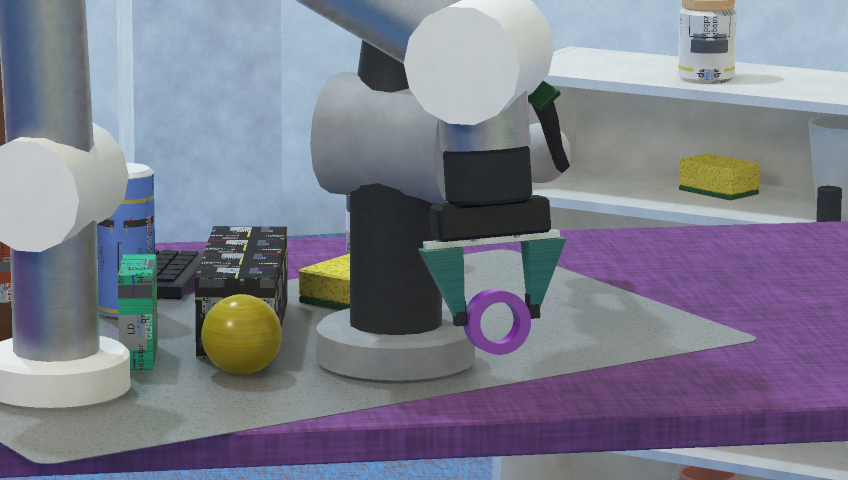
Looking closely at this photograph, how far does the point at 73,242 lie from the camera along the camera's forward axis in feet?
7.65

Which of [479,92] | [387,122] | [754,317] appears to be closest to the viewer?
[479,92]

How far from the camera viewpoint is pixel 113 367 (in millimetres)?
2352

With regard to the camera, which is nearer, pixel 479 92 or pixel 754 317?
pixel 479 92

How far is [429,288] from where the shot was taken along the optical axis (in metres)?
2.44

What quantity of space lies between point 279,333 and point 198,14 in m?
2.36

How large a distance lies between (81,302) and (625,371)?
1.516 ft

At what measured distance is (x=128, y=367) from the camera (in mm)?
2379

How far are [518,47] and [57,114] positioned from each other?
1.252 feet

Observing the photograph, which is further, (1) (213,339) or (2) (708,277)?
(2) (708,277)

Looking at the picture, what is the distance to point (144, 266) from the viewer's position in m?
2.46

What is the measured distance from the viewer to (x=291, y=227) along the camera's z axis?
241.94 inches

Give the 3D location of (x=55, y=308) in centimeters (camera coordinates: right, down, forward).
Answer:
(-29.4, 5.5, 233.9)

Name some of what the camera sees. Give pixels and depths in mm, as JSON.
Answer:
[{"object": "box", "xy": [138, 309], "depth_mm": 2443}]

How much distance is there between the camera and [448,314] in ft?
8.20

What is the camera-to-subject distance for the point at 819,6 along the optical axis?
250.78 inches

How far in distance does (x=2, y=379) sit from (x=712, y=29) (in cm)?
142.0

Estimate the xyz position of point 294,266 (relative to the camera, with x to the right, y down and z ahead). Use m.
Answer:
(-0.124, 0.025, 2.814)
